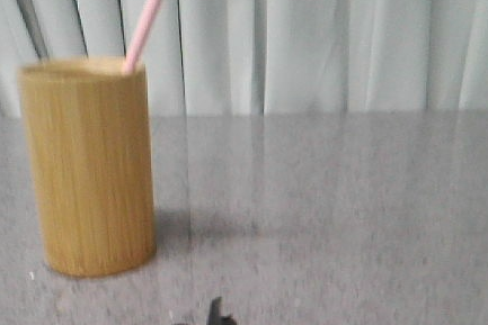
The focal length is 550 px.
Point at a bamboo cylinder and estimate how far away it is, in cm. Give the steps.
Position in the image: (82, 108)
Endpoints: (32, 173), (149, 160)
Span in pixels = √((149 − 32)² + (173 − 160)²) = 118 px
True span ≈ 7.6 cm
Distance = focal length × true span / span in pixels = 550 × 7.6 / 118 = 35.4 cm
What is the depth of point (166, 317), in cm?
32.8
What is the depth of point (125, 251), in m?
0.372
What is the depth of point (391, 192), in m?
0.490
